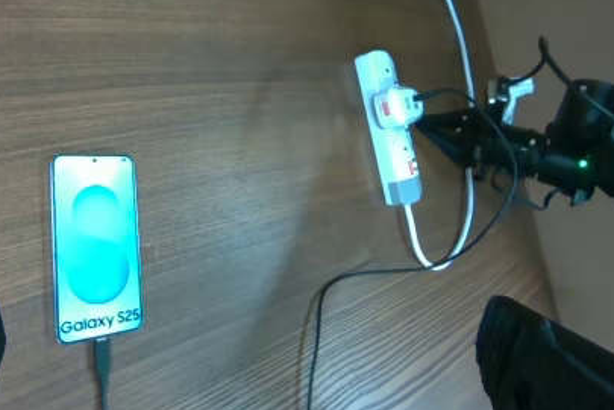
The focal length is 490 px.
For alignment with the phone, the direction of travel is left.
